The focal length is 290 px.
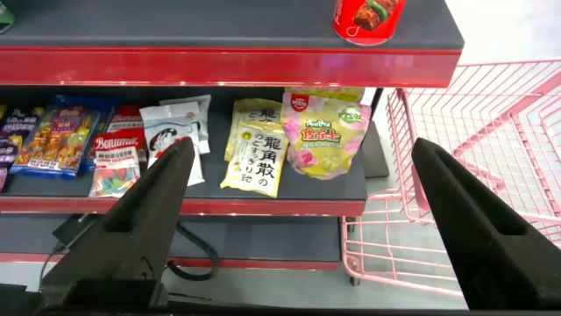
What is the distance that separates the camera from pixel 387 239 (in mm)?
1021

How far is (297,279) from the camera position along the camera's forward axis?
1017 mm

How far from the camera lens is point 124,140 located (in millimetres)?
693

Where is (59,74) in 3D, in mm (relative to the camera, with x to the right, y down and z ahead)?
(-238, -95, 314)

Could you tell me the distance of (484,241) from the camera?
78 millimetres

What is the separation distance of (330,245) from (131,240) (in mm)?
993

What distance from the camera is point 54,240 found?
1.009 metres

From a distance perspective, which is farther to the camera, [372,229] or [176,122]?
[372,229]

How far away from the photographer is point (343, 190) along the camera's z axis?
0.664 m

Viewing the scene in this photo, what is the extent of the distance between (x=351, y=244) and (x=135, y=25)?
930mm

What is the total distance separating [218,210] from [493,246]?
0.651 meters

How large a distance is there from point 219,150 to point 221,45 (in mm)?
443

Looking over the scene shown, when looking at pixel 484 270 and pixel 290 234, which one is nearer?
pixel 484 270

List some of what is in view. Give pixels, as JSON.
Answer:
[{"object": "pink cart", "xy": [501, 185]}]

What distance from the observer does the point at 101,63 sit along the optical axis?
1.003 ft

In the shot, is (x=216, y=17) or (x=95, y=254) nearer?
(x=95, y=254)

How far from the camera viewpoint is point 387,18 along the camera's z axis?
0.862 ft

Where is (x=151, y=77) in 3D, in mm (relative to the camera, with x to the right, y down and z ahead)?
(-137, -91, 313)
